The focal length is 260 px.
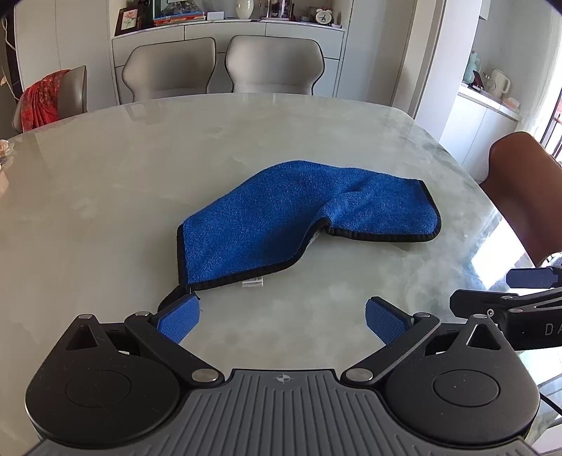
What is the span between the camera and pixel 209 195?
0.337 meters

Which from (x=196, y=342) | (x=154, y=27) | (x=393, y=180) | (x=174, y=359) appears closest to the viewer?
(x=174, y=359)

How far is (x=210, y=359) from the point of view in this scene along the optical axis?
0.658 ft

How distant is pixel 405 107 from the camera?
129.2 cm

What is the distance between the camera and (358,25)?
1.032 m

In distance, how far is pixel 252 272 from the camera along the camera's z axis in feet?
0.839

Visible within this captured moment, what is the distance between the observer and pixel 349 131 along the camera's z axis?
50.4 centimetres

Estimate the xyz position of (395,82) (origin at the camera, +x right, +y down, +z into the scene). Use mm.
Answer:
(691, -941, 1300)

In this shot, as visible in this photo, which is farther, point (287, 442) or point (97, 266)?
point (97, 266)

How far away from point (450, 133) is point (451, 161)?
1.383 m

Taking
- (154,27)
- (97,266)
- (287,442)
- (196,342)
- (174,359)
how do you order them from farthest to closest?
(154,27) > (97,266) > (196,342) > (174,359) > (287,442)

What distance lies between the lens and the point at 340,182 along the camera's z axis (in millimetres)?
339

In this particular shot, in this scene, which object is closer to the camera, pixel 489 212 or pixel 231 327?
pixel 231 327

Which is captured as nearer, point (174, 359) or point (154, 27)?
point (174, 359)

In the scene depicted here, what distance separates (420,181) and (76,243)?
51.4 centimetres

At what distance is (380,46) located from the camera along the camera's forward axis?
1.124m

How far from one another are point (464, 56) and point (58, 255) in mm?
1765

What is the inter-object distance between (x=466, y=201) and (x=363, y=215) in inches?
10.23

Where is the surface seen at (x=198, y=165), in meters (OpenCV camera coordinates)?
(-0.127, -0.111, 0.381)

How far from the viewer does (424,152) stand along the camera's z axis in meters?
0.505

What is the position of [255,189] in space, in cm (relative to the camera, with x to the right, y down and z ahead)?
(-3.1, -5.6, 30.4)

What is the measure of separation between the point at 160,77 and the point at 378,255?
3.980 feet
